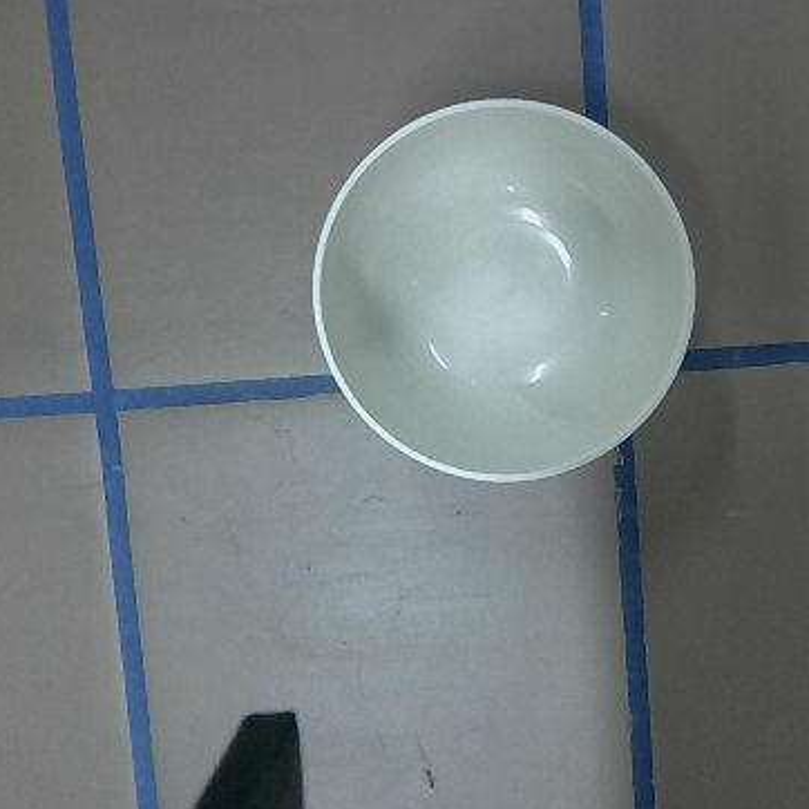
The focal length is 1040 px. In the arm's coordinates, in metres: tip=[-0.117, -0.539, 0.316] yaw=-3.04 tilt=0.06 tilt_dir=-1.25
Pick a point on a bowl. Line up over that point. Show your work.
Bowl: at (503, 275)
Where the gripper would land: (576, 464)
Gap right in the picture ~ -0.030 m
Gap up in the picture ~ 0.076 m
Picture right, in the arm's axes = (cos(yaw), sin(yaw)) = (cos(-3.04), sin(-3.04)) = (-0.995, -0.101)
Picture up, in the arm's axes = (-sin(yaw), cos(yaw)) = (0.101, -0.995)
Move = gap right * picture right + gap up * picture up = -0.030 * (-0.995, -0.101) + 0.076 * (0.101, -0.995) = (0.038, -0.073) m
Target = tip + move = (-0.117, -0.539) + (0.038, -0.073) = (-0.079, -0.612) m
Length of the move = sqrt(0.038**2 + (-0.073)**2) = 0.082 m
Lined up to begin with (within 0.02 m)? 0.082 >= 0.02, so no
